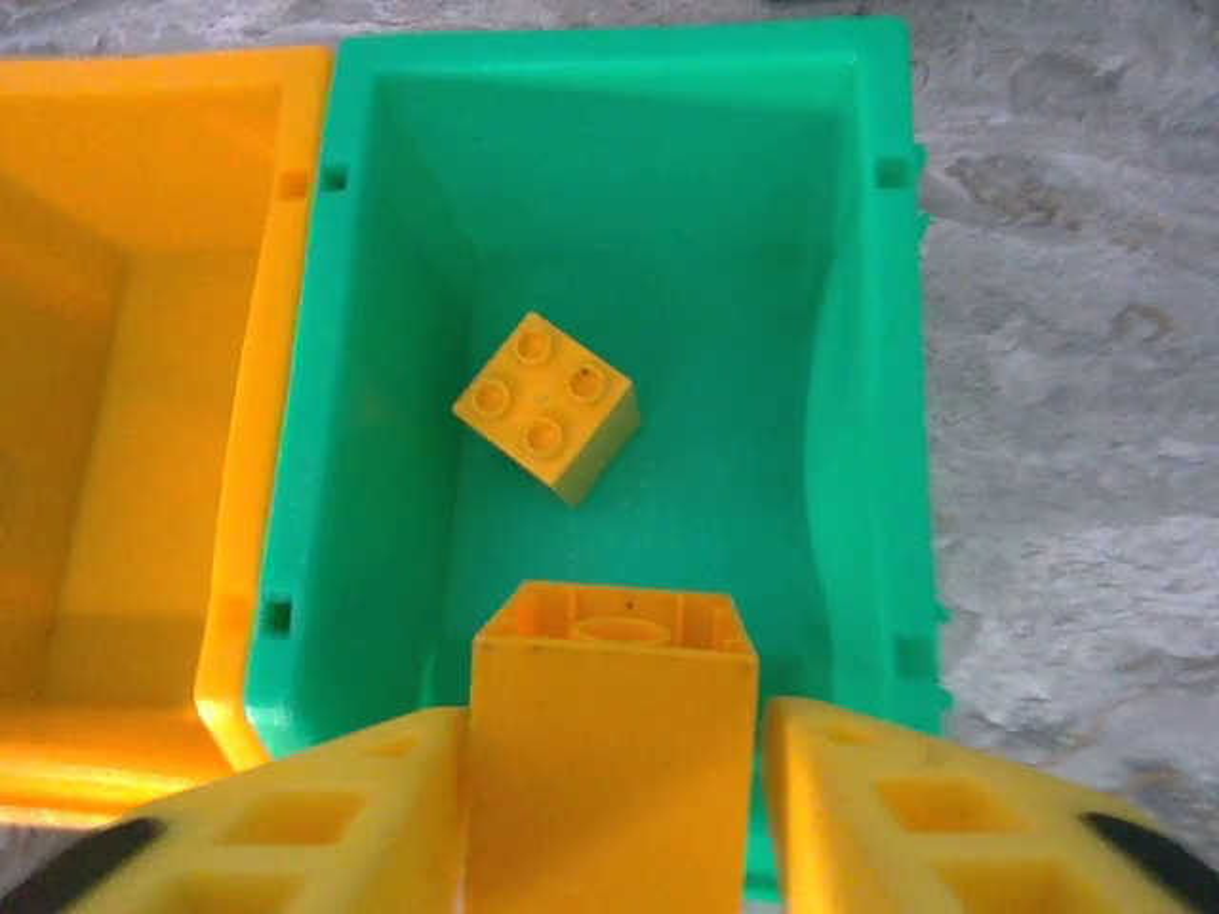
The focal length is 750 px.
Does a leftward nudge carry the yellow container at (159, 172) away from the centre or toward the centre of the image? away from the centre
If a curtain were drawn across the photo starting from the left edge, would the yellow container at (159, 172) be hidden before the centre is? yes
